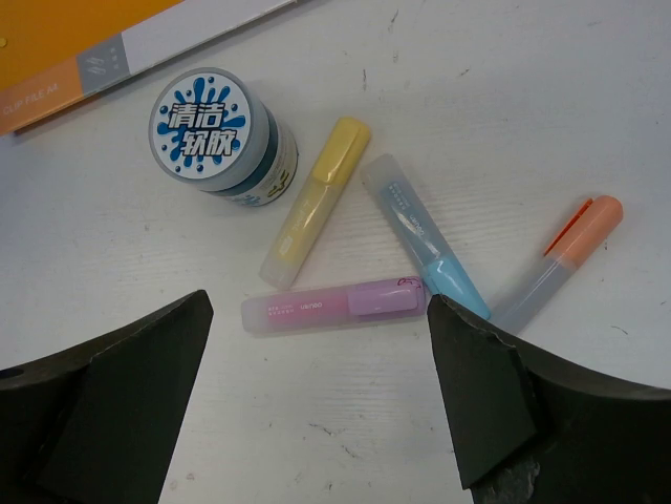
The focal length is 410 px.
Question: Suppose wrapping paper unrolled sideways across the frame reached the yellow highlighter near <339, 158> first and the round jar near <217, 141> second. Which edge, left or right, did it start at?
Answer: right

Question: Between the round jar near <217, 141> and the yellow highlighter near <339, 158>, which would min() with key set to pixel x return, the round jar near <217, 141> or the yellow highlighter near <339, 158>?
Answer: the round jar

